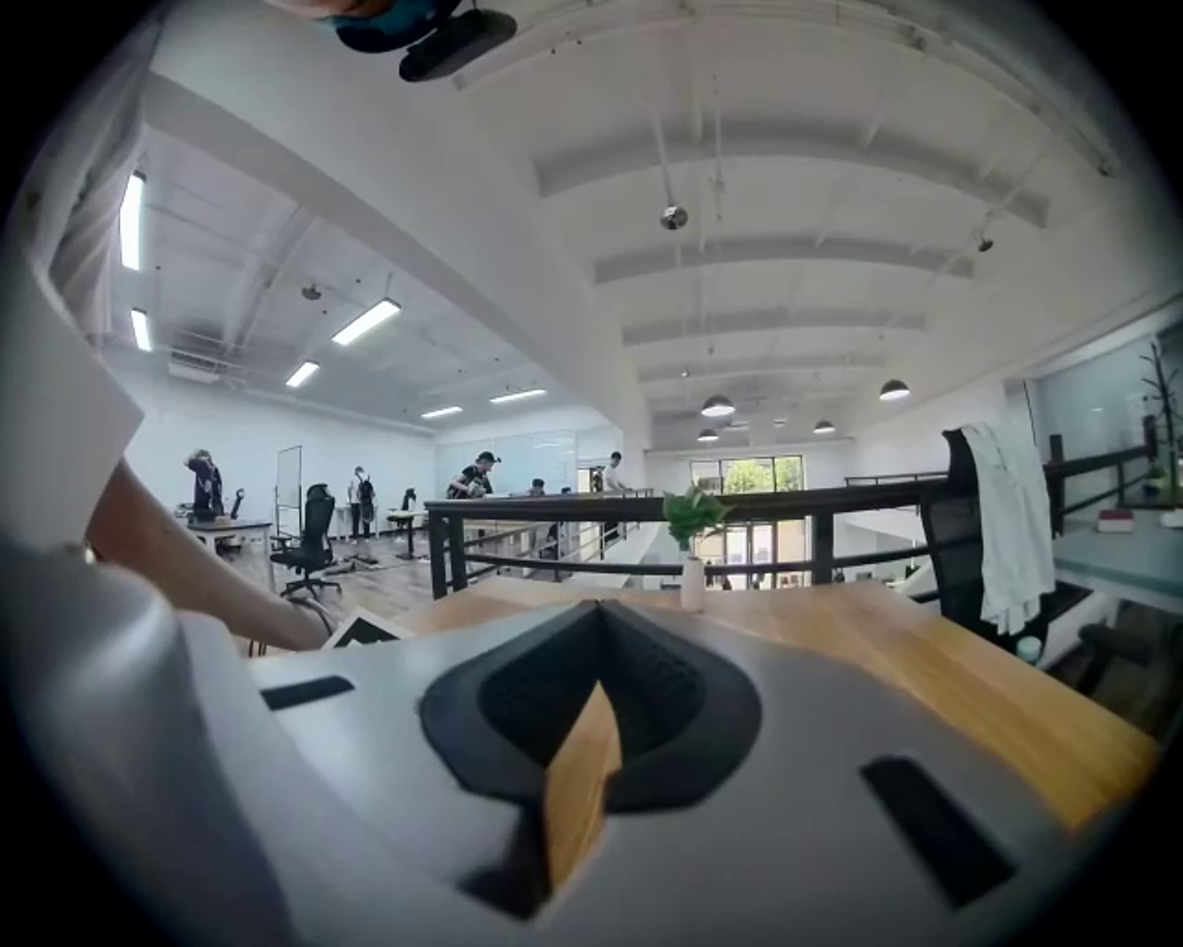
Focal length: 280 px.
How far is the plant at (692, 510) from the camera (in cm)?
60.6
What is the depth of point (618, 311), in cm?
400.3
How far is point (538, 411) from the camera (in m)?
5.770
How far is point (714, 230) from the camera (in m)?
2.423
